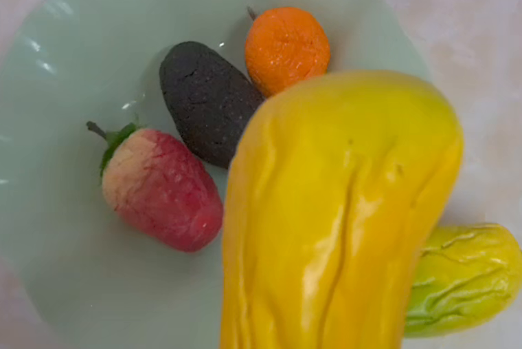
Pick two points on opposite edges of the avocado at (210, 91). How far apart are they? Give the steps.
Actual size ~ 4.5 cm
Edge pixels: (179, 134), (231, 64)
Apparent size = sqrt((231 - 179)**2 + (134 - 64)**2) = 87 px
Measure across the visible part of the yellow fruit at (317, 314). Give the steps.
Actual size ~ 3.0 cm
Edge pixels: (223, 300), (403, 328)
Apparent size = sqrt((403 - 223)**2 + (328 - 300)**2) = 182 px
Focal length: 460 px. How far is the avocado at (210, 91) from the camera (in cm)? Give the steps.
Distance from the camera = focal length * actual size / apparent size = 460 * 4.5 / 87 = 23.8 cm
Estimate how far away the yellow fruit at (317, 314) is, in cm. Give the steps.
Distance from the camera = focal length * actual size / apparent size = 460 * 3.0 / 182 = 7.6 cm
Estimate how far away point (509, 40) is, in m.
0.296
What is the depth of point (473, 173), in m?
0.271
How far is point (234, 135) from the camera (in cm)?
24.1
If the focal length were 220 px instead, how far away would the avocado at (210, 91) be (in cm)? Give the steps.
Distance from the camera = focal length * actual size / apparent size = 220 * 4.5 / 87 = 11.4 cm
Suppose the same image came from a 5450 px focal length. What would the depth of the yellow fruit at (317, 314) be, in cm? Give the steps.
Distance from the camera = focal length * actual size / apparent size = 5450 * 3.0 / 182 = 89.8 cm
